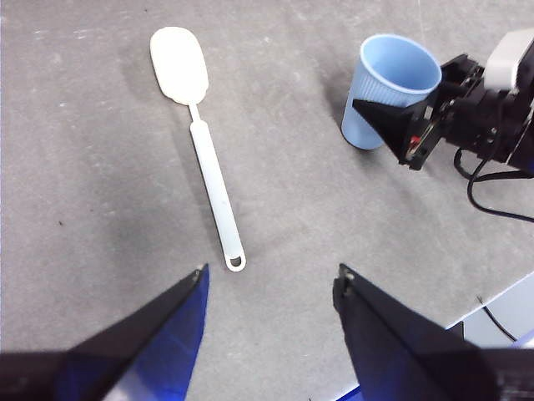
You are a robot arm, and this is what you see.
0.1 m forward along the gripper axis — would that still leave it short of the handle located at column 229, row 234?
=> Yes.
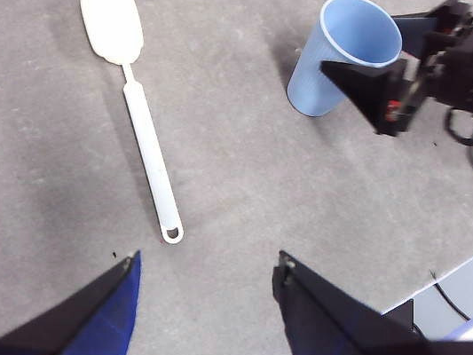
0.32 m forward along the gripper axis — would that still leave it short of the handle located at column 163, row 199?
=> No.
